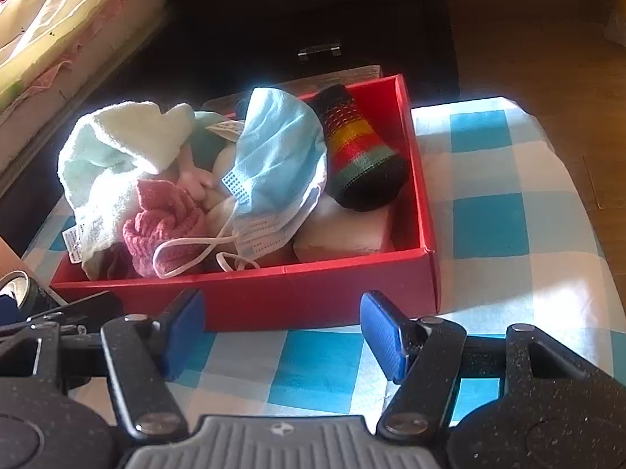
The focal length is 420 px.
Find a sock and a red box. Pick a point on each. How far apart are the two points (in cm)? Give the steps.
Sock: at (368, 176), depth ≈ 26.1 cm
Red box: at (317, 293), depth ≈ 24.7 cm
Offset across the image ≈ 7.8 cm
Depth offset = 26.1 − 24.7 = 1.4 cm
Straight-line distance = √(offset across the image² + depth offset²) = √(7.8² + 1.4²) = 7.9 cm
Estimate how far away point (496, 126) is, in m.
0.346
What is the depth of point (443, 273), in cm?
27.0
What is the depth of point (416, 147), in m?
0.269
